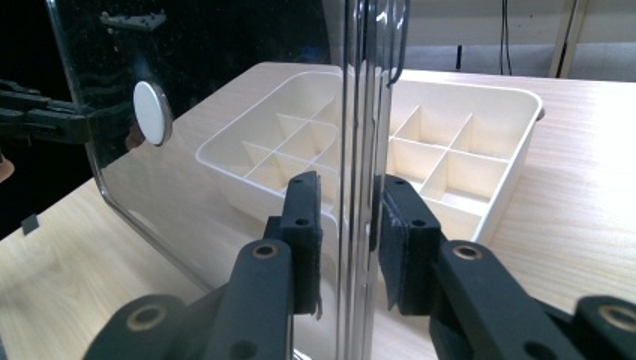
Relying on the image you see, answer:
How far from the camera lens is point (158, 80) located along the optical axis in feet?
0.652

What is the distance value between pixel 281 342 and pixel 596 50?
82.23 inches

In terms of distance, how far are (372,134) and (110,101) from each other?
0.238 meters

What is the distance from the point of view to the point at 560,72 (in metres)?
1.304

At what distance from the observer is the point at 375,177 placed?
3.26 inches

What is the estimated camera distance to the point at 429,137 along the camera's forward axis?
0.371 meters

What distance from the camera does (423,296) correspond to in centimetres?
7.7

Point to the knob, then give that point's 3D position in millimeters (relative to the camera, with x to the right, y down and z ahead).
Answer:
(152, 113), at (-109, -44, 214)

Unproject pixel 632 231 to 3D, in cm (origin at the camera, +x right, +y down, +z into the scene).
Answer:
(24.1, 4.0, 24.8)

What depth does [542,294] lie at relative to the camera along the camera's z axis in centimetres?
23.2

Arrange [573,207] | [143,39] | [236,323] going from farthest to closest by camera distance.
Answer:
1. [573,207]
2. [143,39]
3. [236,323]

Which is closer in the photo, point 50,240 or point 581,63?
point 50,240

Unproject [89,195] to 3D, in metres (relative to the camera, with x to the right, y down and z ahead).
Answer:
(-0.360, 0.026, 0.511)

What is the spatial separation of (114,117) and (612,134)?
1.497 feet

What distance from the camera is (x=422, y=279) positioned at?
0.077m

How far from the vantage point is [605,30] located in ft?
3.790

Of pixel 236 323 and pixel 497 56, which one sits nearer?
pixel 236 323

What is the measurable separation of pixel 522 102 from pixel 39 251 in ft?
1.973
